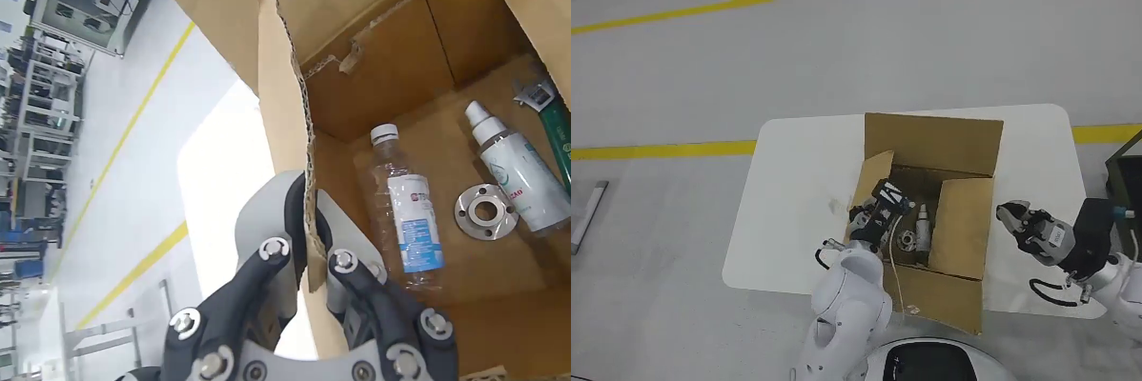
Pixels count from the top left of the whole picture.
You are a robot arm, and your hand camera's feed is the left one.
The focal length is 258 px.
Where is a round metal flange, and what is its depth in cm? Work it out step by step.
Location: (486, 211)
Endpoints: (467, 189), (500, 237)
Size in pixels = √((500 − 467)² + (237 − 189)²) = 58 px
Actual size ≈ 5.7 cm
Distance = focal length × actual size ÷ size in pixels = 258 × 5.7 ÷ 58 = 25.4 cm
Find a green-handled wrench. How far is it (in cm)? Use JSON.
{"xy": [566, 154], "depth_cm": 21.8}
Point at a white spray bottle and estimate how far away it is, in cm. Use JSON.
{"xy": [515, 175], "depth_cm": 22.5}
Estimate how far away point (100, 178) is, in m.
2.979
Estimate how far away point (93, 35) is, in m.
2.653
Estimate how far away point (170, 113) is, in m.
2.018
